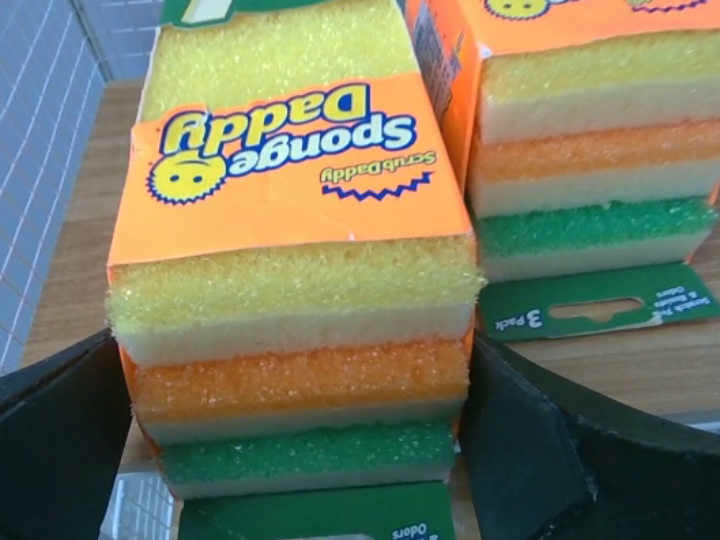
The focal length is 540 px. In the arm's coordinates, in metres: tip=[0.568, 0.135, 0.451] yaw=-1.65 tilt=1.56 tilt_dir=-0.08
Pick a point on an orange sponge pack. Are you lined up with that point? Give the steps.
Orange sponge pack: pixel (293, 203)
Where the gripper would land if it went straight down: (291, 332)
Offset right in the picture ≈ 0.007 m
Offset up in the picture ≈ 0.000 m
Picture right, in the arm's axes = (cos(yaw), sin(yaw)) = (cos(-1.65), sin(-1.65)) = (-0.079, -0.997)
Picture up, in the arm's axes = (-sin(yaw), cos(yaw)) = (0.997, -0.079)
Move = offset right × picture right + offset up × picture up = 0.007 × (-0.079, -0.997) + 0.000 × (0.997, -0.079) = (-0.001, -0.007) m
Goal = tip + move = (0.568, 0.135) + (-0.001, -0.007) = (0.567, 0.128) m
Length of the move = √((-0.001)² + (-0.007)²) = 0.007 m
Lined up (within 0.02 m)? 0.007 < 0.02, so yes
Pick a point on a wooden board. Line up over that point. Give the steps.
Wooden board: pixel (89, 215)
Where the gripper would land if it went straight down: (291, 332)
Offset right in the picture ≈ -0.081 m
Offset up in the picture ≈ 0.062 m
Picture right, in the arm's axes = (cos(yaw), sin(yaw)) = (cos(-1.65), sin(-1.65)) = (-0.079, -0.997)
Picture up, in the arm's axes = (-sin(yaw), cos(yaw)) = (0.997, -0.079)
Move = offset right × picture right + offset up × picture up = -0.081 × (-0.079, -0.997) + 0.062 × (0.997, -0.079) = (0.068, 0.076) m
Goal = tip + move = (0.568, 0.135) + (0.068, 0.076) = (0.636, 0.211) m
Length of the move = √(0.068² + 0.076²) = 0.102 m
Lined up already (within 0.02 m)? 0.102 ≥ 0.02, so no
